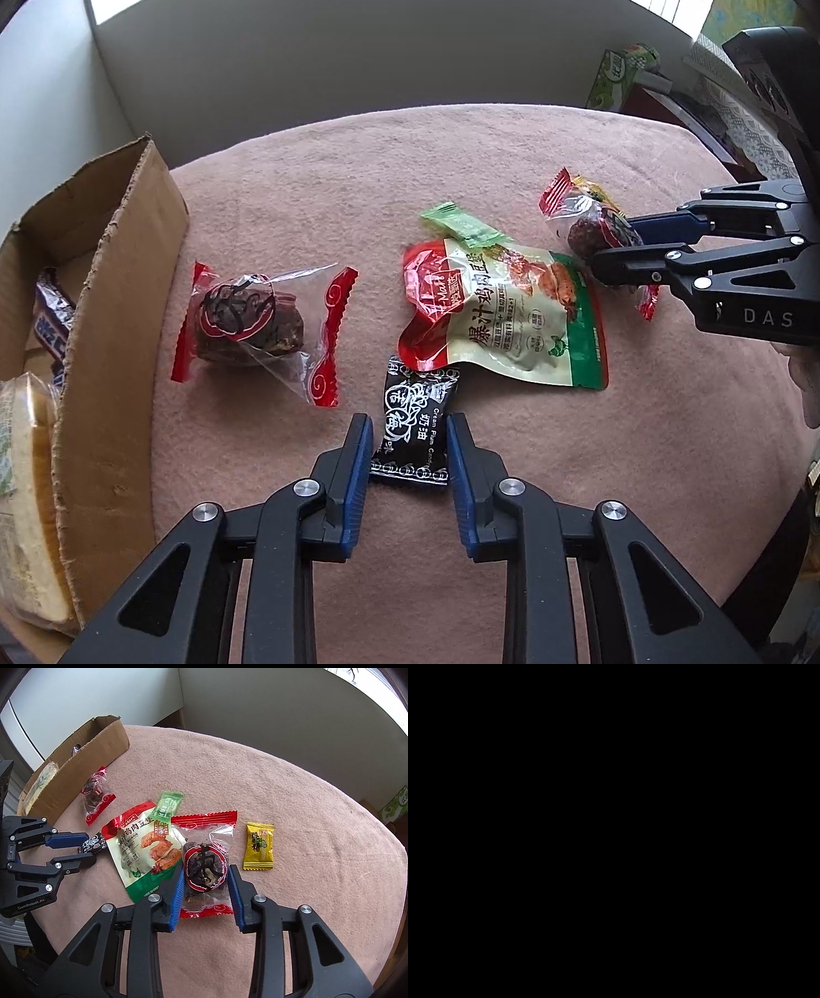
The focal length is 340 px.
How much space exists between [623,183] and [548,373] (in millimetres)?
185

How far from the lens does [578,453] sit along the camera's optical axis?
0.120m

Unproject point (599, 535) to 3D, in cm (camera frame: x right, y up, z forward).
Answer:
(4.4, -4.7, 5.9)

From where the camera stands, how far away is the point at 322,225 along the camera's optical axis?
6.62 inches

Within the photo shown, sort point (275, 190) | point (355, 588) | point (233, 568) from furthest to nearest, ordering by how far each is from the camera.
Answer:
point (275, 190) > point (355, 588) > point (233, 568)

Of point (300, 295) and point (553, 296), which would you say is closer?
point (300, 295)

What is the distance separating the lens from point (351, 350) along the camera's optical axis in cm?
13.7

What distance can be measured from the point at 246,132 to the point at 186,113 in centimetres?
13.6

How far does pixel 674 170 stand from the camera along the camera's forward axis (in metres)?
0.234

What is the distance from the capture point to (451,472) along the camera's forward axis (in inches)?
3.98

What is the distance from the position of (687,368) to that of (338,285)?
183 mm

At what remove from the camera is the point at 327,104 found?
54.7cm

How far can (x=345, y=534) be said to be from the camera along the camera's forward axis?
0.224ft

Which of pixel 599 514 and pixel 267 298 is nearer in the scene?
pixel 599 514

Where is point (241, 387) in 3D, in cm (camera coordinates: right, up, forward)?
(-7.0, -2.3, 12.7)

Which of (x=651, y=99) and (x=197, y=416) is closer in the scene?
(x=197, y=416)

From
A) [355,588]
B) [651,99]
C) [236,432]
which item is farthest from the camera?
[651,99]

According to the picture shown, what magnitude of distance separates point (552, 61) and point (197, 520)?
0.941 m

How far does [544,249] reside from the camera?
6.64 inches

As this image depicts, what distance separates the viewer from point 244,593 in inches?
3.49

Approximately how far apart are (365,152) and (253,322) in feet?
0.482

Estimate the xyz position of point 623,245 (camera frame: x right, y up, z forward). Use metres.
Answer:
(0.103, 0.042, 0.137)

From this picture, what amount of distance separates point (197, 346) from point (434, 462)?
9.9 cm
